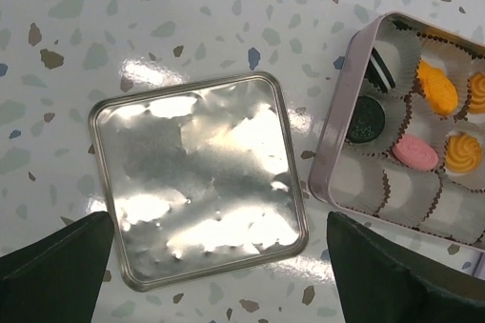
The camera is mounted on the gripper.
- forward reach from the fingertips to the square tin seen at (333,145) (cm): 15.3
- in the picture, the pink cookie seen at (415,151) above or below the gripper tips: above
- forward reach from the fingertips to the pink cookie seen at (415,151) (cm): 15.7
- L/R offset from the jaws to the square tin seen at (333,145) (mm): 95 right
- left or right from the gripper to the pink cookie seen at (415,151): right
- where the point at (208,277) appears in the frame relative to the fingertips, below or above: below
